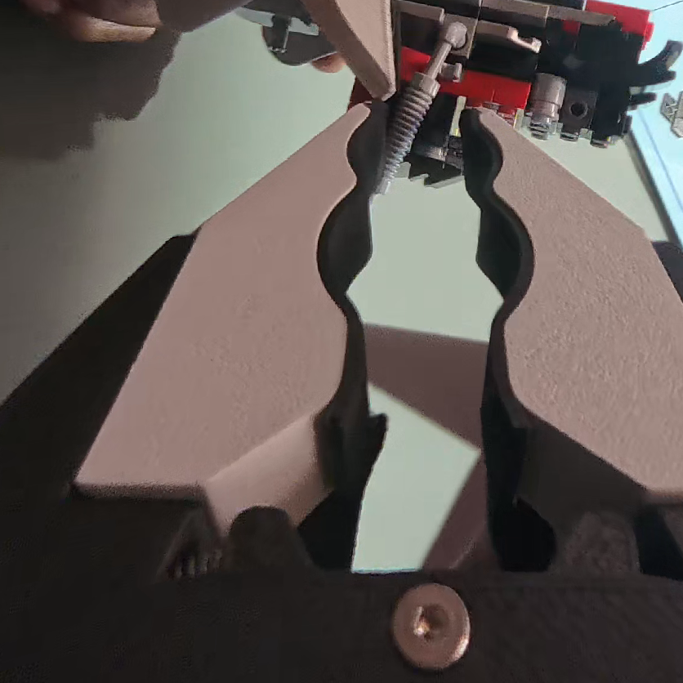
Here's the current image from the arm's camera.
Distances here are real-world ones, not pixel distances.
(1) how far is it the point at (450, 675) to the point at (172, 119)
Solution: 238 millimeters
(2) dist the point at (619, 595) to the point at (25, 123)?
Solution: 268 millimeters
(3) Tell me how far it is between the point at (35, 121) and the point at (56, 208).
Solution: 36 millimeters
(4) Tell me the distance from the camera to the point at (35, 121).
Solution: 257 millimeters
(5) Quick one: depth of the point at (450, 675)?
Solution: 56 millimeters
